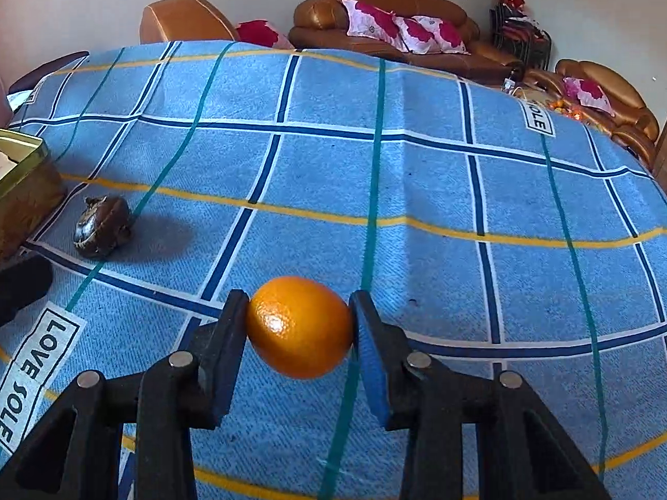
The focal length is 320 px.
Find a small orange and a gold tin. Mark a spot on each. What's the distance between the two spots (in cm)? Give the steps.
Small orange: pixel (299, 326), depth ≈ 9.7 cm
Gold tin: pixel (29, 190), depth ≈ 17.7 cm
Gap across the image ≈ 21.0 cm
Depth gap = 17.7 − 9.7 = 8.0 cm
Straight-line distance = √(gap across the image² + depth gap²) = √(21.0² + 8.0²) = 22.5 cm
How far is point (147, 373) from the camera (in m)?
0.068
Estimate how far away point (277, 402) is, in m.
0.118
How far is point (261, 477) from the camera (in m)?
0.093
